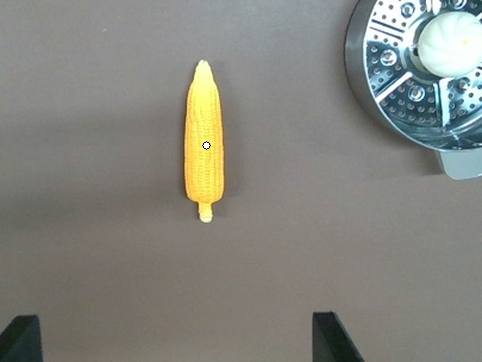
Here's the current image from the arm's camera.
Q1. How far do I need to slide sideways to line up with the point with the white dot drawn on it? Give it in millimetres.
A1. Right by 12 mm

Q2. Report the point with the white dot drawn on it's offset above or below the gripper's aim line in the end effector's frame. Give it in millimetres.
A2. Up by 21 mm

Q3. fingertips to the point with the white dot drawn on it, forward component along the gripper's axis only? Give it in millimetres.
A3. 412 mm

